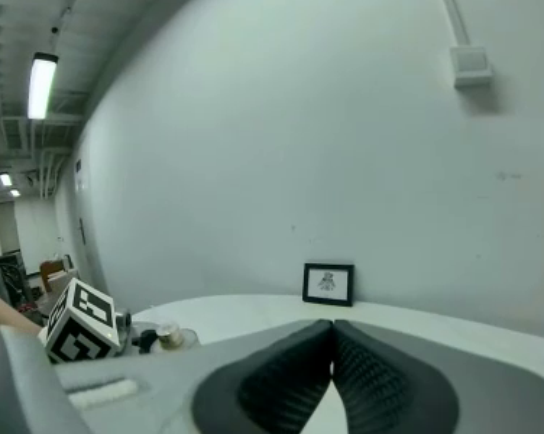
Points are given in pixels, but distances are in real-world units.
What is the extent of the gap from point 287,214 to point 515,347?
650mm

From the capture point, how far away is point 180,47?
0.934 m

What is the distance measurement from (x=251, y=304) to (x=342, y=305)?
0.928 feet

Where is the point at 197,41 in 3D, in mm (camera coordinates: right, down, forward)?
(-383, -778, 852)

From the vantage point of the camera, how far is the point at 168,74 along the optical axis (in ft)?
3.270

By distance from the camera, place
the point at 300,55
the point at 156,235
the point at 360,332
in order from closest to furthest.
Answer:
the point at 360,332, the point at 300,55, the point at 156,235

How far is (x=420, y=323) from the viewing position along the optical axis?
1.276ft

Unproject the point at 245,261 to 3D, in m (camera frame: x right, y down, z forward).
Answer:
(-0.098, 0.157, 0.794)

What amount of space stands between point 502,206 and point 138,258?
5.852 ft

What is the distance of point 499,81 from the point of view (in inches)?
10.68

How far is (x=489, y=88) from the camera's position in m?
0.291

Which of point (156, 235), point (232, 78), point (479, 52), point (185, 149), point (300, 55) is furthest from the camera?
point (156, 235)

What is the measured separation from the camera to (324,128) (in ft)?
1.825

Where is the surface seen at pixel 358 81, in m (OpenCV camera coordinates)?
(0.207, -0.359, 0.482)

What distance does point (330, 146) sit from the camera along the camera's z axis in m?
0.553

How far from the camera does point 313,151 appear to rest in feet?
1.920

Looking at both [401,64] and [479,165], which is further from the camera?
[401,64]

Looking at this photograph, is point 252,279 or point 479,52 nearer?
point 479,52

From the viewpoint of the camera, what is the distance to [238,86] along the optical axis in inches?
28.49

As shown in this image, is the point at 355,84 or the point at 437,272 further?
the point at 355,84

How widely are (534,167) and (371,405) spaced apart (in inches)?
23.50

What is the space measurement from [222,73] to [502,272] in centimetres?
110.4

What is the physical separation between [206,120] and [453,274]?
971 mm
